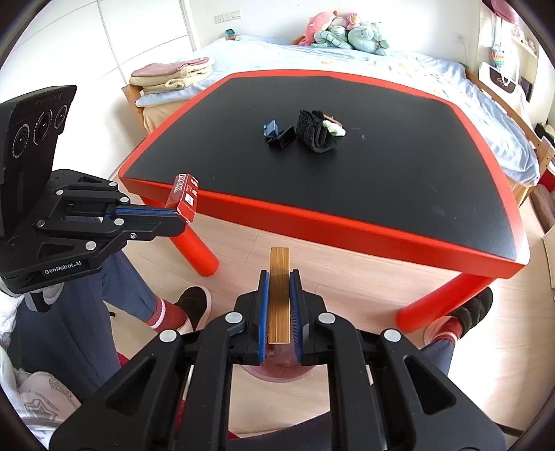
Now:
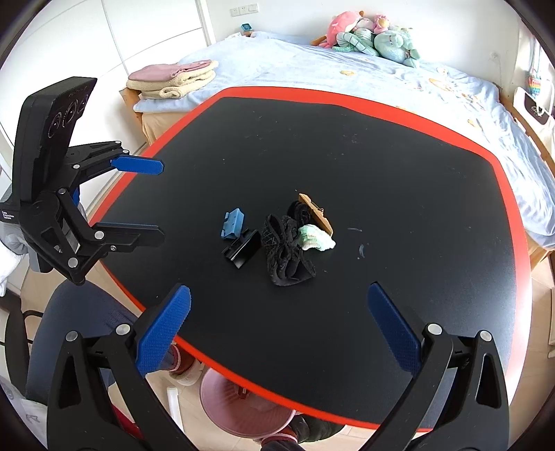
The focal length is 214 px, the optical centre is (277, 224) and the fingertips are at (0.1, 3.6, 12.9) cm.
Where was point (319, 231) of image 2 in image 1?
[334, 124]
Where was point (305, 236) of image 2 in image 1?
[325, 125]
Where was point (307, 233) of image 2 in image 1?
[326, 123]
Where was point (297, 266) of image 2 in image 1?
[325, 136]
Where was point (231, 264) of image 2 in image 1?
[277, 148]
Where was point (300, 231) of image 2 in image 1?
[322, 122]
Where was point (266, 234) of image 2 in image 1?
[302, 119]
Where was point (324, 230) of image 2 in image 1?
[336, 123]
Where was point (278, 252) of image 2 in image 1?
[312, 129]
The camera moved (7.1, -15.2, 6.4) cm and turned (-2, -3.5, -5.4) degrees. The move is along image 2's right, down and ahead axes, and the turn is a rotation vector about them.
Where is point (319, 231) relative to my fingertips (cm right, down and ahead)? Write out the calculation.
In image 1: (334, 124)
Lens distortion: too large to triangulate
Depth by eye ≈ 20.1 cm
Right of the camera = (x - centre x) · depth / focal length = (319 - 277) · 20.1 / 214 = 3.9 cm
Down from the camera = (y - centre y) · depth / focal length = (231 - 224) · 20.1 / 214 = 0.7 cm
From the fingertips = (right, down, depth) - fingertips = (3.9, 0.7, 20.1) - (0.1, 3.6, 12.9) = (3.8, -2.9, 7.2) cm
Between the fingers? no
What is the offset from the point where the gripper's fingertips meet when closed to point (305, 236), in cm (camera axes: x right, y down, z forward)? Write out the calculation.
In image 1: (325, 125)
Lens distortion: too large to triangulate
Depth by eye ≈ 19.9 cm
Right of the camera = (x - centre x) · depth / focal length = (305 - 277) · 19.9 / 214 = 2.6 cm
Down from the camera = (y - centre y) · depth / focal length = (236 - 224) · 19.9 / 214 = 1.1 cm
From the fingertips = (right, down, depth) - fingertips = (2.6, 1.1, 19.9) - (0.1, 3.6, 12.9) = (2.5, -2.5, 7.0) cm
Between the fingers? no
